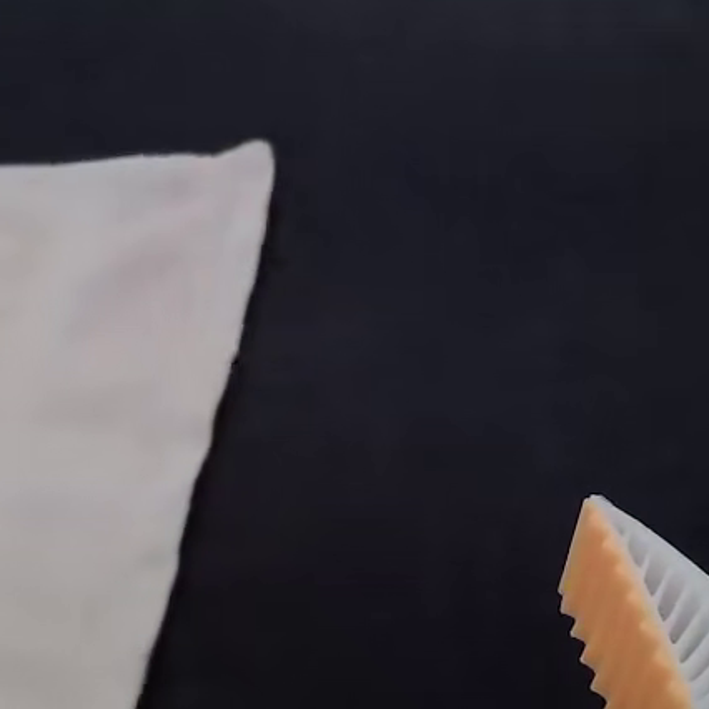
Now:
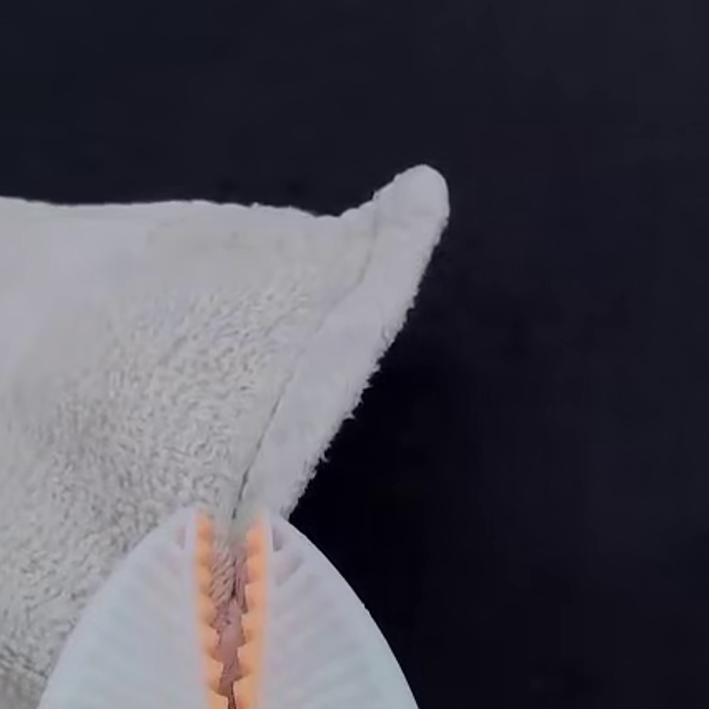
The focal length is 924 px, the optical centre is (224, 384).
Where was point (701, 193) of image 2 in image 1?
[387, 160]
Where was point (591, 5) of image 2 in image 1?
[308, 62]
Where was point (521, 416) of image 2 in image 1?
[280, 309]
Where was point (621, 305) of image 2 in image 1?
[336, 236]
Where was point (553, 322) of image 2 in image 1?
[293, 255]
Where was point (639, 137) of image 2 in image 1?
[342, 137]
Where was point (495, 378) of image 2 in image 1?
[261, 293]
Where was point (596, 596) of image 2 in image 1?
[347, 392]
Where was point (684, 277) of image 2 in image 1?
[378, 210]
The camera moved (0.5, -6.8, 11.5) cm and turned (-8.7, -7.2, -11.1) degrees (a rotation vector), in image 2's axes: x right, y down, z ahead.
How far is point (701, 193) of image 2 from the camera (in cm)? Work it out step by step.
Same point in image 1: (387, 160)
Lens distortion: too large to triangulate
Depth ~ 18.9 cm
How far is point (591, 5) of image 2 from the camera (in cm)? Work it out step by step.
Same point in image 1: (308, 62)
Lens distortion: too large to triangulate
Depth ~ 22.7 cm
